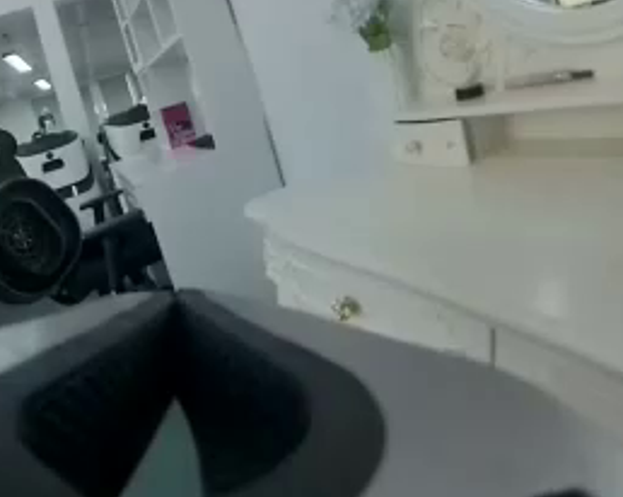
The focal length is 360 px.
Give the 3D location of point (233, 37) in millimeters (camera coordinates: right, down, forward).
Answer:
(-281, -844, 1294)

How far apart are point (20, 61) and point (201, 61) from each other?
3952 mm

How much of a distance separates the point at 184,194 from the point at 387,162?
0.892 m

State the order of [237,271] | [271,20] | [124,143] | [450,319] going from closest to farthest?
[450,319] < [271,20] < [237,271] < [124,143]

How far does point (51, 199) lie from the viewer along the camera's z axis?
0.556ft

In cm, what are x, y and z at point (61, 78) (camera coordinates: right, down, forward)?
(-221.5, -142.4, 249.2)

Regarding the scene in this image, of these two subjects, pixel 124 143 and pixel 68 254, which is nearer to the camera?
pixel 68 254

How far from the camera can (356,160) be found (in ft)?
3.659

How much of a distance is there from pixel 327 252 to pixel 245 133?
42.12 inches

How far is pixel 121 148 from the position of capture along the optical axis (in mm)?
2437

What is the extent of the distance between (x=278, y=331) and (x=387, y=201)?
505 mm

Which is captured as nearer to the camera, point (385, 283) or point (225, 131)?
point (385, 283)

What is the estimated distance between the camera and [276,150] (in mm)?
1525

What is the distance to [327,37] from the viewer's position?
0.935 meters

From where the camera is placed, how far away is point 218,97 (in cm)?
132.6

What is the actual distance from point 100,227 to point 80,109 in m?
2.230

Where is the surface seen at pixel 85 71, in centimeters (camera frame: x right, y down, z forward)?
(-238.1, -180.4, 305.9)

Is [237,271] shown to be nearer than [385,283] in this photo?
No

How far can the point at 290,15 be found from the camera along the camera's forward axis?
3.287 feet

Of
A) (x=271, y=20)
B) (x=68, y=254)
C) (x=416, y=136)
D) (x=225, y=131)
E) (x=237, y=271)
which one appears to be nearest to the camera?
(x=68, y=254)

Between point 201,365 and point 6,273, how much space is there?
0.132 meters

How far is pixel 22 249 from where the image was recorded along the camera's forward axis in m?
0.159

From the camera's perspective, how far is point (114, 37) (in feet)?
10.144
